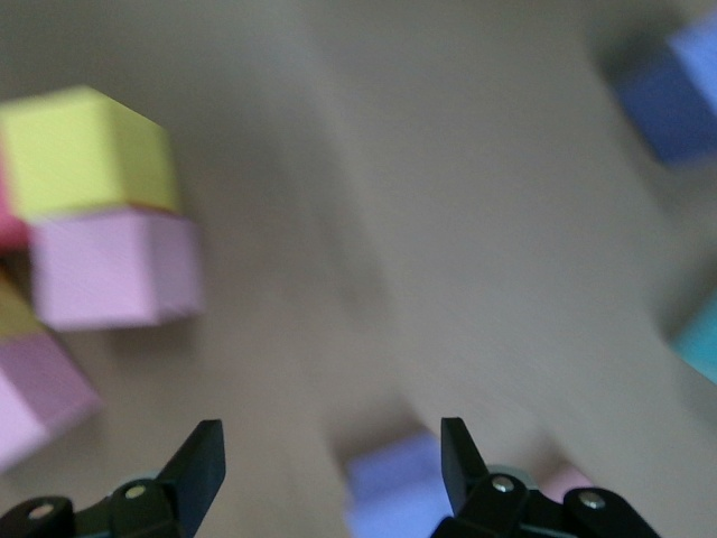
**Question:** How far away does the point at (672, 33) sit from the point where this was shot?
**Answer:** 26.7 cm

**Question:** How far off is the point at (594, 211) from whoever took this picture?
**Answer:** 27.5 cm

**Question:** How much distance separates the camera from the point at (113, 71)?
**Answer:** 28.7 cm

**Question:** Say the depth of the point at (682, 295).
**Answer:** 27.4 cm

